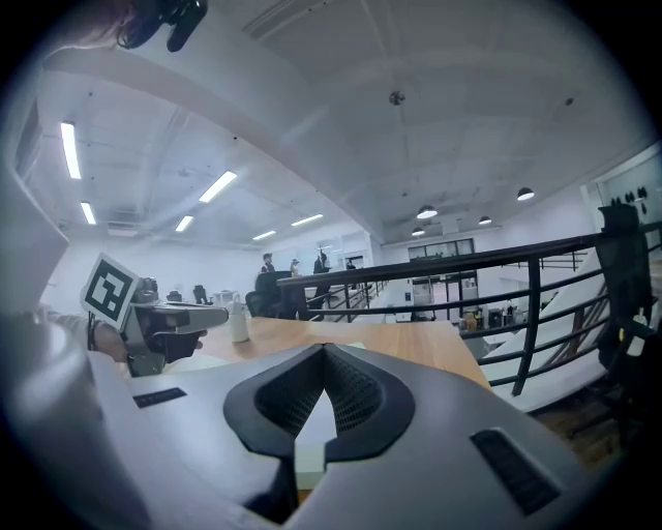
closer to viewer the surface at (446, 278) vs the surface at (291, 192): the surface at (291, 192)
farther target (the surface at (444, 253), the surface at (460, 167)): the surface at (444, 253)
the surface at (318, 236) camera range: 5.63 meters
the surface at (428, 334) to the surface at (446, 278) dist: 7.19 meters
